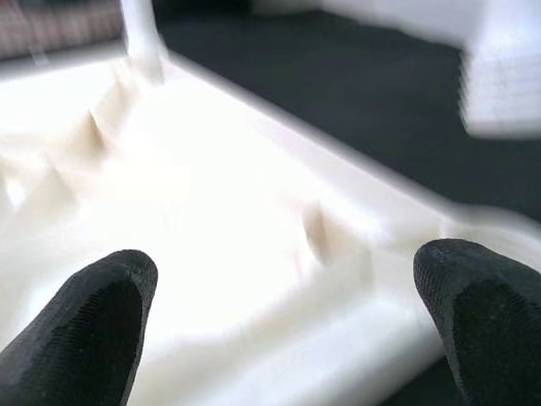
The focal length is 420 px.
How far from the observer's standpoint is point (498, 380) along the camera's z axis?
0.237 feet

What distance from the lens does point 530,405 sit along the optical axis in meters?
0.066

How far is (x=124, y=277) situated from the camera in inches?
3.18

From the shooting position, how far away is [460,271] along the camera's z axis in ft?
0.273

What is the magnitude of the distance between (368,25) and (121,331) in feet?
2.974

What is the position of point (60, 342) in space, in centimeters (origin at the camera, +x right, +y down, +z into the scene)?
(-3.2, 2.2, 6.3)

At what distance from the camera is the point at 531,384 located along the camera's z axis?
2.58 inches

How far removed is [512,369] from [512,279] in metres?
0.015

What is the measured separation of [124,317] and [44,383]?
0.022 metres

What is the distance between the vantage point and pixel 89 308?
0.229 feet

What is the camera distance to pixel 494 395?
2.87 inches

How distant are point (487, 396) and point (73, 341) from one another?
72 millimetres

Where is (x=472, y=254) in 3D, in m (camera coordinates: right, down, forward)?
(0.041, 0.011, 0.085)

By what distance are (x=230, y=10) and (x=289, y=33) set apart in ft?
0.483

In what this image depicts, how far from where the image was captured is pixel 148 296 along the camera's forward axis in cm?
9.3

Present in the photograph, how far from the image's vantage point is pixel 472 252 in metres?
0.087

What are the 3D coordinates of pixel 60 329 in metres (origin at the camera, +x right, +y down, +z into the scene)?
(-0.033, 0.020, 0.064)

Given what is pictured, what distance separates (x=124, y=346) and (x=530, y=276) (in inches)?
2.94
